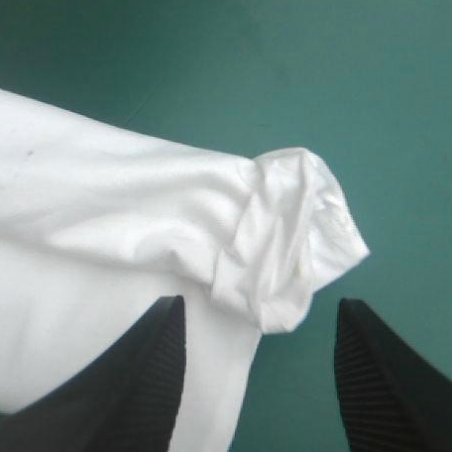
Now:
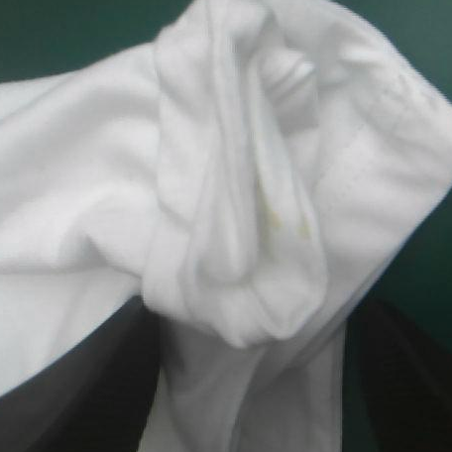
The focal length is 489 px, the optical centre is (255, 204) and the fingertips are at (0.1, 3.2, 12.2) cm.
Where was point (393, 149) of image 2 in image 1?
[327, 245]
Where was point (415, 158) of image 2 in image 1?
[337, 253]
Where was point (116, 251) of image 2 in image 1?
[193, 265]
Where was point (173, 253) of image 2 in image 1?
[232, 276]
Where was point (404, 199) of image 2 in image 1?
[326, 271]
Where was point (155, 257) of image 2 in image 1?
[220, 275]
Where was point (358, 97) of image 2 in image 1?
[319, 217]
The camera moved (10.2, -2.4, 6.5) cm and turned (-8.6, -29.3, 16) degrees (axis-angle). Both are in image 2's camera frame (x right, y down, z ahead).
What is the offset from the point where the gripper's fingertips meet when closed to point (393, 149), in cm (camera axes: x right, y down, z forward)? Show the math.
Match in image 1: (327, 245)
Lens distortion: small
With the camera's turn undone = (327, 245) rotated by (8.6, 29.3, -16) degrees = (630, 103)
Parallax in x = 630 - 393 = 237 px
Pixels from centre = 630 - 255 = 375 px
Depth = (focal length * move right - pixels from centre * move ahead) / parallax = (489 * 10.2 - 375 * 6.5) / 237 = (4987.8 - 2437.5) / 237 = 2550.3 / 237 = 10.8 cm
Right of the camera = (x - centre x) * depth / focal length = (393 - 255) * 10.8 / 489 = 3.0 cm
Down from the camera = (y - centre y) * depth / focal length = (149 - 204) * 10.8 / 489 = -1.2 cm
Offset = (right, down, depth) - fingertips = (3.0, -1.2, 10.8) - (0.1, 3.2, 12.2) = (2.9, -4.4, -1.4) cm
Between the fingers? no
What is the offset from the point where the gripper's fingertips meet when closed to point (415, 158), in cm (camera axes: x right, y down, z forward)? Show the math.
Match in image 1: (337, 253)
Lens distortion: small
With the camera's turn undone = (337, 253) rotated by (8.6, 29.3, -16) degrees = (648, 109)
Parallax in x = 648 - 415 = 233 px
Pixels from centre = 648 - 255 = 393 px
Depth = (focal length * move right - pixels from centre * move ahead) / parallax = (489 * 10.2 - 393 * 6.5) / 233 = (4987.8 - 2554.5) / 233 = 2433.3 / 233 = 10.4 cm
Right of the camera = (x - centre x) * depth / focal length = (415 - 255) * 10.4 / 489 = 3.4 cm
Down from the camera = (y - centre y) * depth / focal length = (158 - 204) * 10.4 / 489 = -1.0 cm
Offset = (right, down, depth) - fingertips = (3.4, -1.0, 10.4) - (0.1, 3.2, 12.2) = (3.3, -4.2, -1.8) cm
Between the fingers? no
